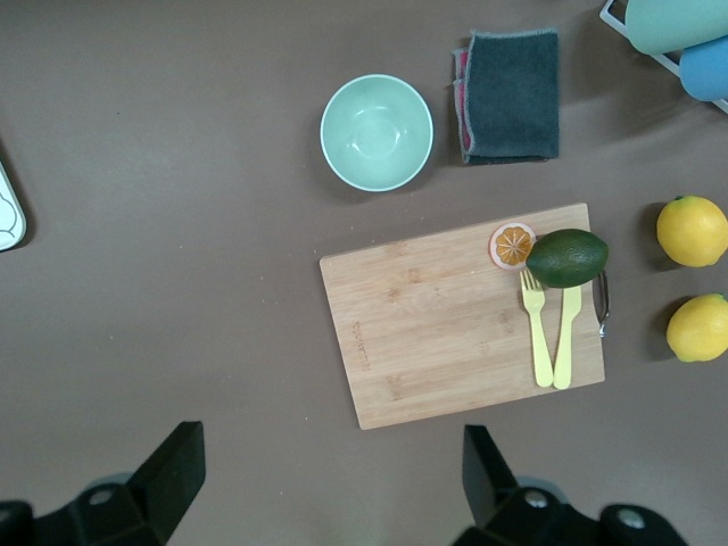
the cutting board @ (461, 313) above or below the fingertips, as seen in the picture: above
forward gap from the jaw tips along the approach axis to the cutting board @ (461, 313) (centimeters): 38.6
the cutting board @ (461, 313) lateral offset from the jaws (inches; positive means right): 5.2
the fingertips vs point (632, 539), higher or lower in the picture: higher
